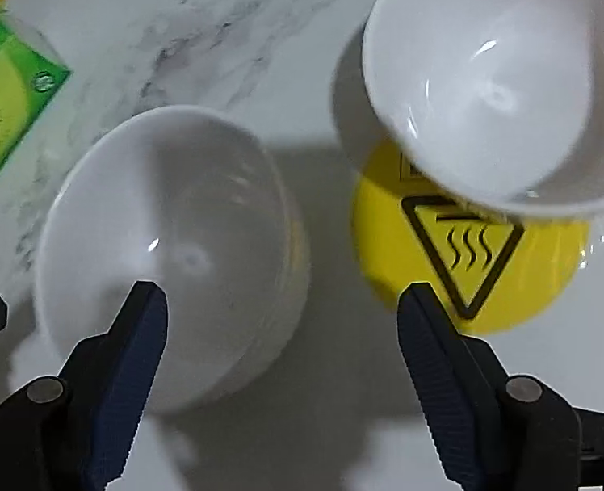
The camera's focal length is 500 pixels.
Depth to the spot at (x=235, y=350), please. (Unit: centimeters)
Approximately 21.3cm.
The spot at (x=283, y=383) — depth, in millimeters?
I'd say 202mm.
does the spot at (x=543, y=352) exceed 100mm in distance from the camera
Yes
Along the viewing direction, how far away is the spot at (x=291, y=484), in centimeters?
I'd estimate 19.0cm.
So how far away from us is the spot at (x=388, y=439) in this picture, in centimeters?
I'd say 18.1cm.
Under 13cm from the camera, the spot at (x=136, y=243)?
No
